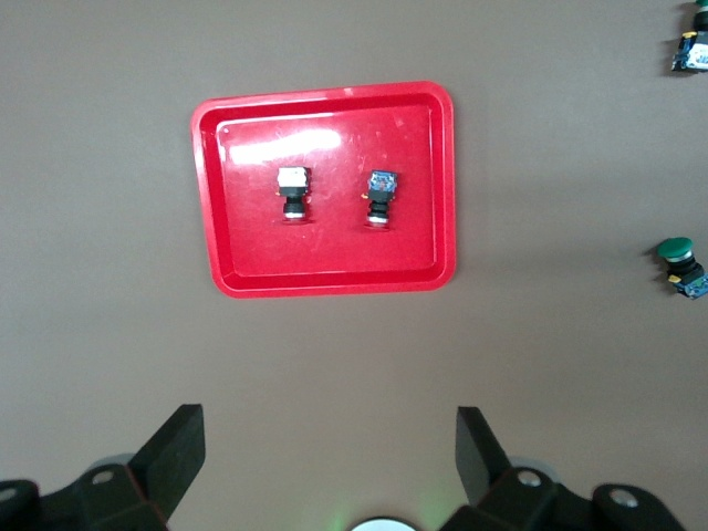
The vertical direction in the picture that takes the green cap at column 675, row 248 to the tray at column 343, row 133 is up.
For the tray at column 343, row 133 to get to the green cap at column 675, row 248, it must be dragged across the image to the right.
